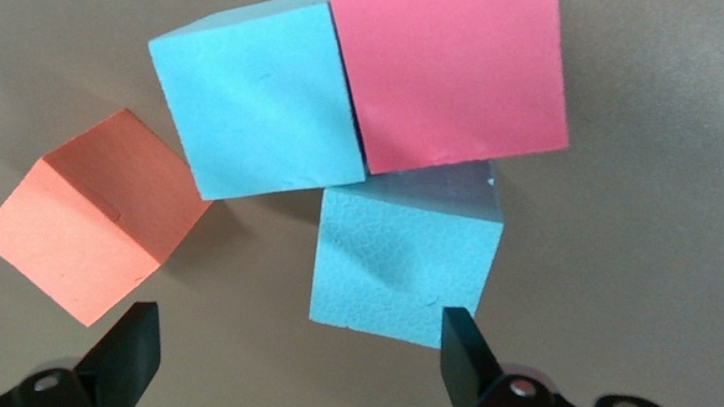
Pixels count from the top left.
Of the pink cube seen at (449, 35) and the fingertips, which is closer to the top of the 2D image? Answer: The pink cube seen at (449, 35).
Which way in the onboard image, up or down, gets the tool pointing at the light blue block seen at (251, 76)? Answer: Up.
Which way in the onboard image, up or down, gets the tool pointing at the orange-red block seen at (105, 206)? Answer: Up.
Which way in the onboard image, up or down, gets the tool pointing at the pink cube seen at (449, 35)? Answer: Up.
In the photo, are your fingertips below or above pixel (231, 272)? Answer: Below.
